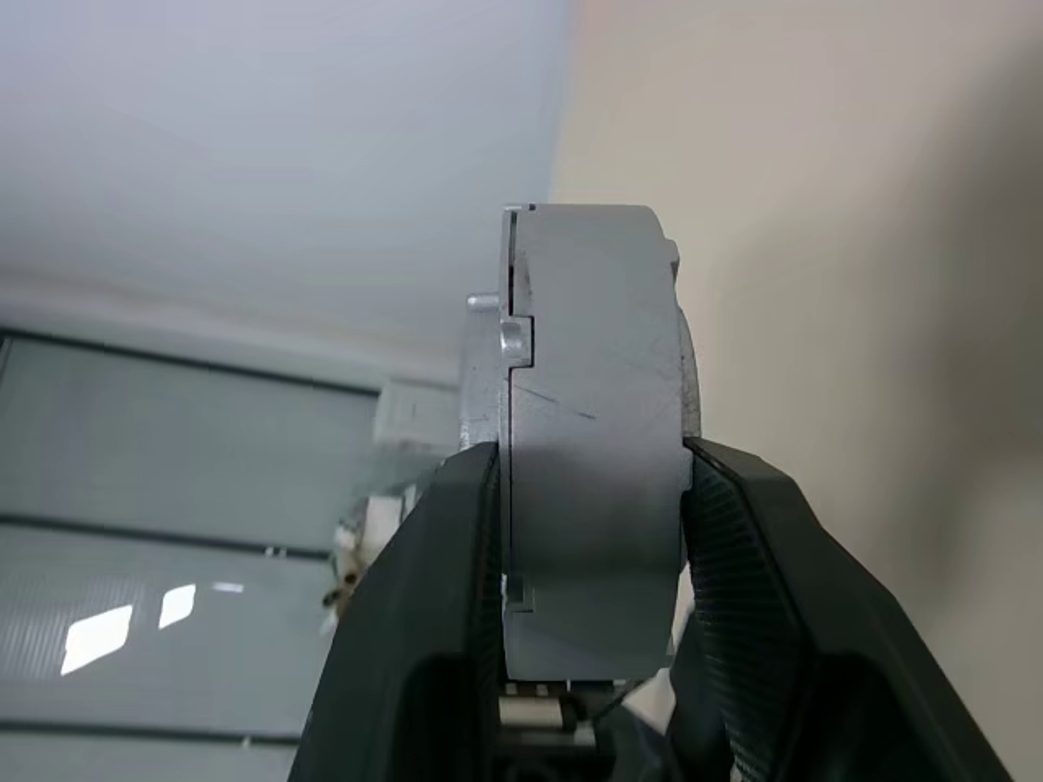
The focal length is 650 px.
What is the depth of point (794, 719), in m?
0.06
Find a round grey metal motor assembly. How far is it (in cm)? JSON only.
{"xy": [577, 378], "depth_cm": 9.2}
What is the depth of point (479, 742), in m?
0.06
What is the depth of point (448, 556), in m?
0.07
